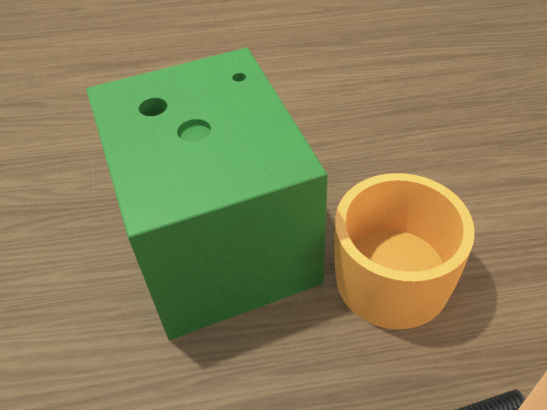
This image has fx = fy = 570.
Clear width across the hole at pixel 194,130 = 0.5 inches
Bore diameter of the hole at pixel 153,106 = 0.5 inches
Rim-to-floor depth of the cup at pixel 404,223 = 1.4 inches
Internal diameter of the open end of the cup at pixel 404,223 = 1.9 inches
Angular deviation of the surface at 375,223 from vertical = 4 deg
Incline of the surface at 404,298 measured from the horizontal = 89 deg
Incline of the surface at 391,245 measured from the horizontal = 0 deg
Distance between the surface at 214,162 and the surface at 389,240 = 4.0 inches
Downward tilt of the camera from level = 49 deg
